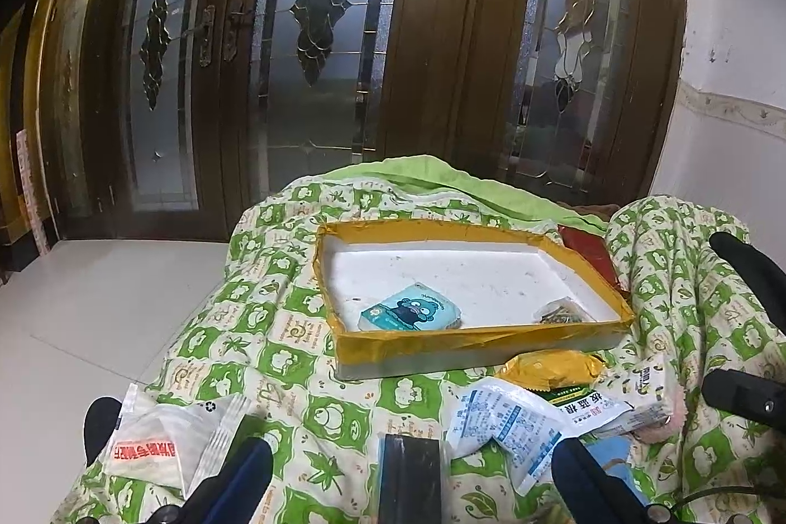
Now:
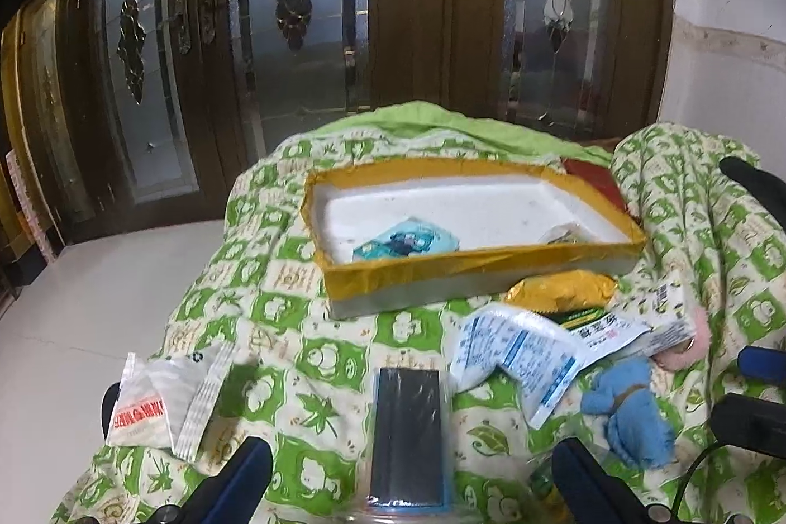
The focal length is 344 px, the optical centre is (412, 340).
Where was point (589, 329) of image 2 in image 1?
[575, 406]
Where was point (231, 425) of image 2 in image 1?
hidden
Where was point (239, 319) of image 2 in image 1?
[247, 368]
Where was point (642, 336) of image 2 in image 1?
[623, 414]
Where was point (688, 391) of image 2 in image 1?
[662, 461]
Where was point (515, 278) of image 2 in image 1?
[510, 353]
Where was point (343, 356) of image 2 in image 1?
[348, 418]
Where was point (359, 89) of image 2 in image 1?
[367, 128]
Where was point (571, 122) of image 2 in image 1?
[569, 181]
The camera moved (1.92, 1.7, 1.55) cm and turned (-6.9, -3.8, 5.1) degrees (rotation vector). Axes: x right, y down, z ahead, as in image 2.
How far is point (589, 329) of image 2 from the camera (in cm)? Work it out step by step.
In image 1: (575, 406)
Lens distortion: too large to triangulate
Estimated depth ≈ 21.0 cm
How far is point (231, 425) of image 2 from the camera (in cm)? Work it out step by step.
In image 1: hidden, so can't triangulate
Estimated depth ≈ 17.1 cm
